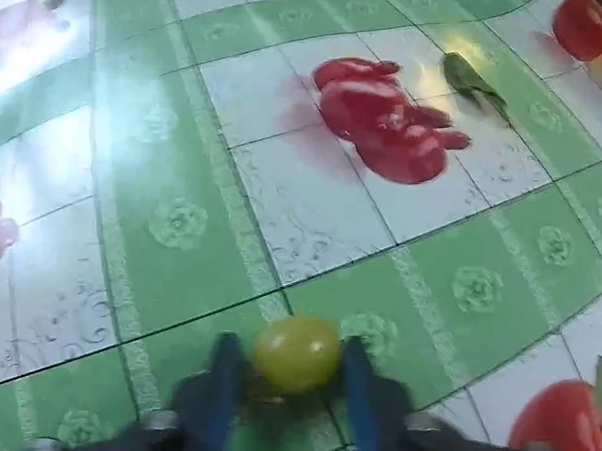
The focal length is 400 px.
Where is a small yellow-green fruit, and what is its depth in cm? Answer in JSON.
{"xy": [299, 349], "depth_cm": 11.0}
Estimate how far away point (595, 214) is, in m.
0.15
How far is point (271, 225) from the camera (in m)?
0.15
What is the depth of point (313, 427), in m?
0.12
